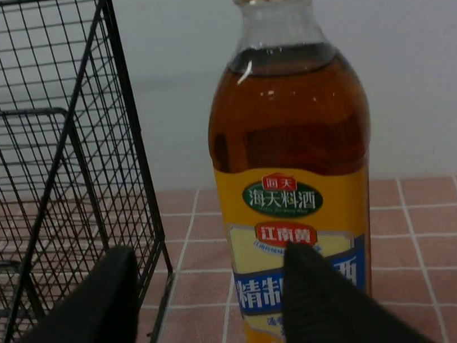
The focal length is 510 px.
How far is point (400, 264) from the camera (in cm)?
43.4
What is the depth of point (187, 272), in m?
0.463
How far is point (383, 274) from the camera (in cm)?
42.8
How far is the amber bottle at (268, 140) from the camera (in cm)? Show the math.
Actual size ≈ 8.0 cm
Edges: (208, 141), (369, 140)
Size in the image = √((369 - 208)² + (141 - 140)²) = 161 px
Distance from the camera = focal length · actual size / size in the image = 510 · 8.0 / 161 = 25.3 cm
